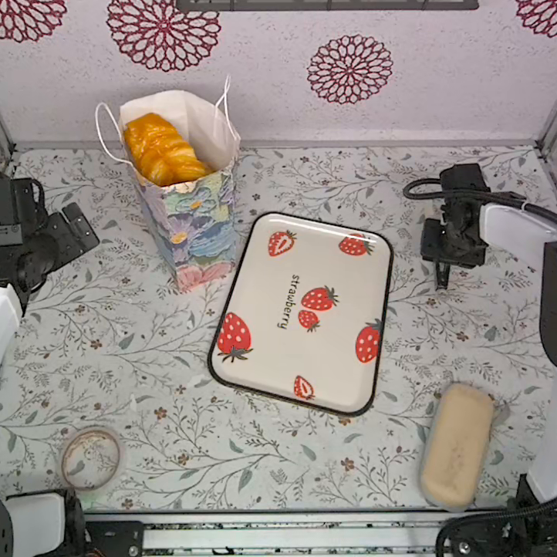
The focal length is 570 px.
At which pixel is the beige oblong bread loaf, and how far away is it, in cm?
(460, 424), 83.8 cm
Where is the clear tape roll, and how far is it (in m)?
(93, 454), 0.843 m
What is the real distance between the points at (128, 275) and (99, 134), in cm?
33.8
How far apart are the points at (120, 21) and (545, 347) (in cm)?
86.2
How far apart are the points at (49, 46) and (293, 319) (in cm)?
68.4
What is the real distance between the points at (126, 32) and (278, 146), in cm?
39.8
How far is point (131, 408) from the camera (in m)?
0.89
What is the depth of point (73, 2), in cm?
102.3
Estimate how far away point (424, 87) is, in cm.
118.3
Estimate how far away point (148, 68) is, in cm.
113.7
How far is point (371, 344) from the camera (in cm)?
94.4
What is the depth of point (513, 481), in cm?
82.0
